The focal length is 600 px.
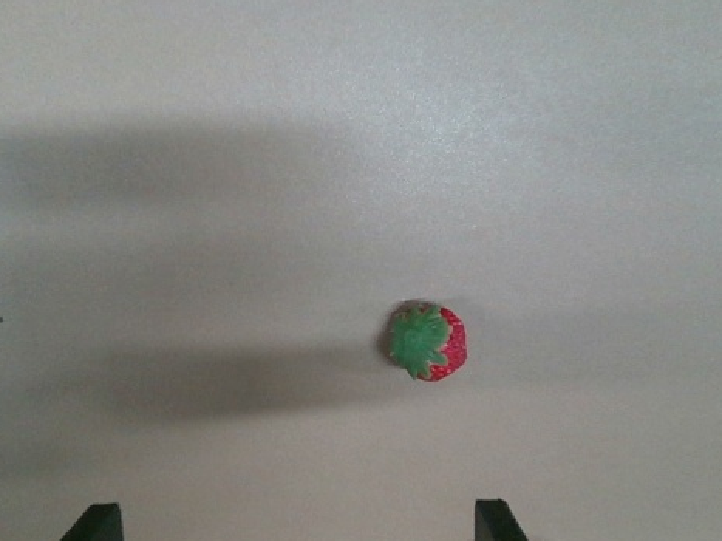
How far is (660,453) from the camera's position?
291 mm

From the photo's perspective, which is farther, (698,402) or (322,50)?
(698,402)

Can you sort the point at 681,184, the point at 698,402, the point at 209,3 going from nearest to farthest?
the point at 209,3 → the point at 681,184 → the point at 698,402

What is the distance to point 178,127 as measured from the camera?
0.777 ft

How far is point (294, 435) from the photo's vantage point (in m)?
0.269

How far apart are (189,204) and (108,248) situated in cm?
3.8

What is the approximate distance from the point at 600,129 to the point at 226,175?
15.7 cm

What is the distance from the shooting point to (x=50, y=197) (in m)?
0.237

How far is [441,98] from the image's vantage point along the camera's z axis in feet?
0.807

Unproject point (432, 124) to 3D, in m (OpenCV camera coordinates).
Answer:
(0.029, -0.059, 0.248)

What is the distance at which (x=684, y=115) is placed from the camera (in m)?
0.258

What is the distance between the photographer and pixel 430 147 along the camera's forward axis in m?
0.249

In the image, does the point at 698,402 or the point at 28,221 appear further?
the point at 698,402

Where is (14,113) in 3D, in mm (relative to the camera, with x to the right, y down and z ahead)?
(-135, -61, 229)

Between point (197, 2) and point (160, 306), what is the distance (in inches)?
4.80

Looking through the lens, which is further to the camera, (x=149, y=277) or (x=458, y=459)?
(x=458, y=459)

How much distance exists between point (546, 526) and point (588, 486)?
0.029 meters

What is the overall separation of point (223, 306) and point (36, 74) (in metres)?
0.115

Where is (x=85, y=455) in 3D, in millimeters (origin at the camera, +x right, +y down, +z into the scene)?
(-123, 83, 260)

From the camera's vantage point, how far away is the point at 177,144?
0.781 feet

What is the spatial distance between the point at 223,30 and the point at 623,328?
8.45 inches

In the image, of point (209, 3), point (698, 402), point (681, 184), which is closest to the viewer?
point (209, 3)

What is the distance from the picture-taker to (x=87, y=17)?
22.5 cm
